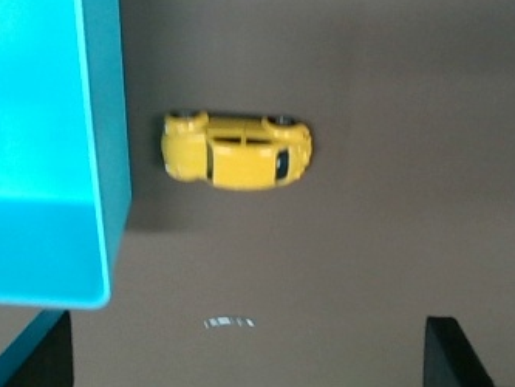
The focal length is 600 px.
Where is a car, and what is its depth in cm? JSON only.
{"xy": [228, 150], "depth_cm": 40.5}
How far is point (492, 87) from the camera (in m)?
0.419
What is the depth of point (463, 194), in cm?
45.8
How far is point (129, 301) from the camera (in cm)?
51.0
